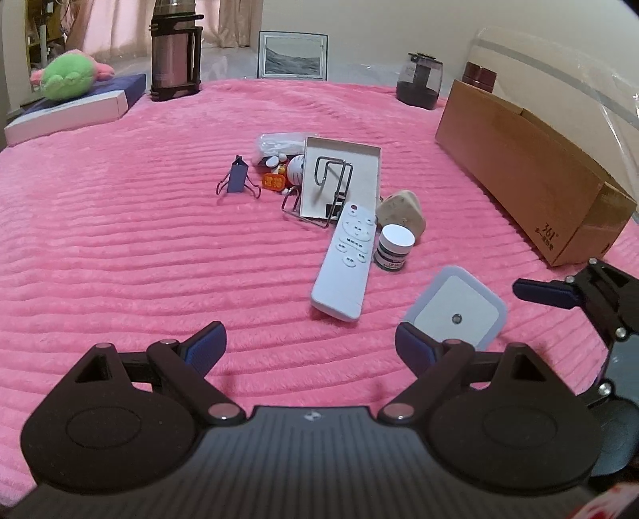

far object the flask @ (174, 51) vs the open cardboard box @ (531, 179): The flask.
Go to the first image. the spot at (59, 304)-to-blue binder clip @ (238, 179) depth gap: 13.9 cm.
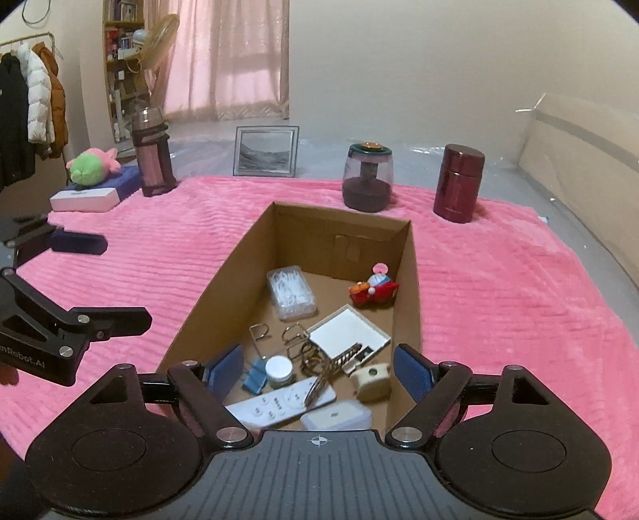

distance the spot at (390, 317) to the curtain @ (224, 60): 226.7 cm.
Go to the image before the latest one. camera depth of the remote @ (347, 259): 24.6 cm.
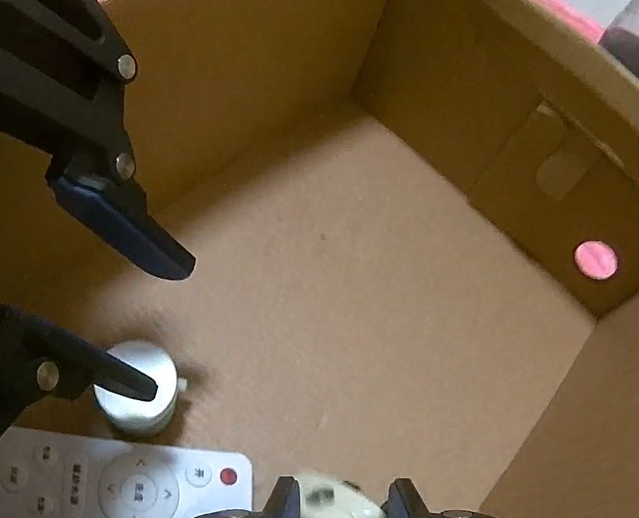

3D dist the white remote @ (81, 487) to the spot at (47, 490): 1.4 cm.
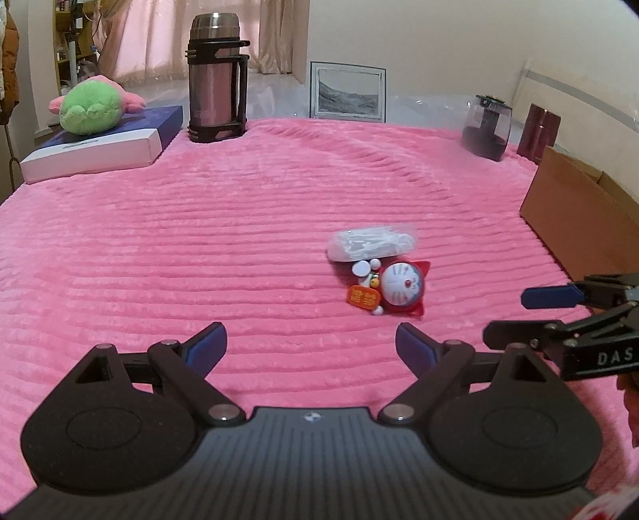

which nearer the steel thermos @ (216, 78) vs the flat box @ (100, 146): The flat box.
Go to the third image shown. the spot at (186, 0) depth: 17.5 cm.
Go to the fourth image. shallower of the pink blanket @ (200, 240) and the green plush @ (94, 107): The pink blanket.
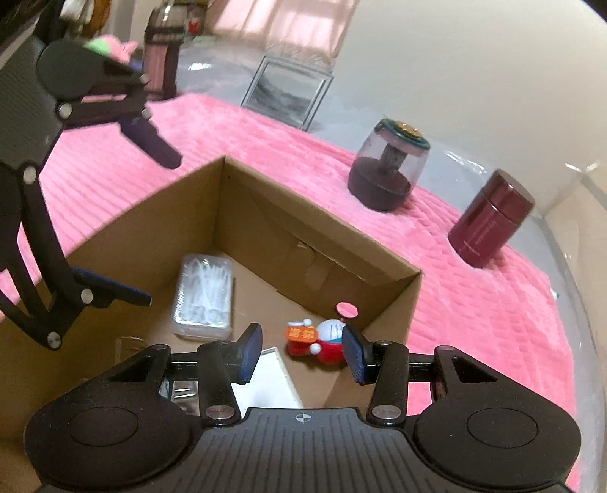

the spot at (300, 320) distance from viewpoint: 30.7 cm.
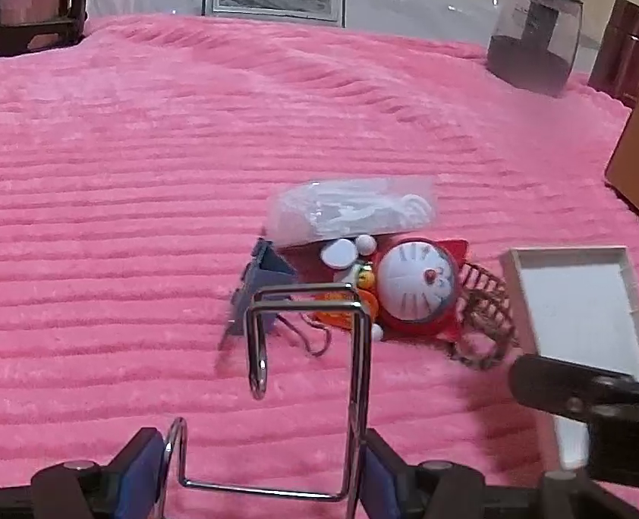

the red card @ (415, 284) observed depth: 25.8 cm.
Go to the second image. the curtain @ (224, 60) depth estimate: 172.9 cm.
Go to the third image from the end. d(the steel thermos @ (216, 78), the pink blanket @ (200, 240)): 39.7 cm.
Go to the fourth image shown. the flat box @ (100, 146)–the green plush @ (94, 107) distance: 9.9 cm.
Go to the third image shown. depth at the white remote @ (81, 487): 17.1 cm.
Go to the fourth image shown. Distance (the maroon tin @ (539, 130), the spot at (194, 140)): 93.9 cm.
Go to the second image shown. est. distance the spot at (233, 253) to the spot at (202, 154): 105.3 cm.
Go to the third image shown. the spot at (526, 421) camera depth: 24.0 cm.
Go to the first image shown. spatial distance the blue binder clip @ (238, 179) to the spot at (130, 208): 13.0 cm.
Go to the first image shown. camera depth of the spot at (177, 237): 26.6 cm.
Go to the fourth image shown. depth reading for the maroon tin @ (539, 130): 63.3 cm.
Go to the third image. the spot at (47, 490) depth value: 16.6 cm.
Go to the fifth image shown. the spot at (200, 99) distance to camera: 64.9 cm.
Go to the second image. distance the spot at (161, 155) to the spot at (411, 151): 103.0 cm.
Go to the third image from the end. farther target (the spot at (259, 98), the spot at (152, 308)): The spot at (259, 98).
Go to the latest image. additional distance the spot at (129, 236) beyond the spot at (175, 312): 4.2 cm.
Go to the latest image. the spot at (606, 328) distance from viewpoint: 22.6 cm.
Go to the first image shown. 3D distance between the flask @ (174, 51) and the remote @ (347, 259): 66.8 cm.
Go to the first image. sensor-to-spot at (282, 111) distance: 53.5 cm.
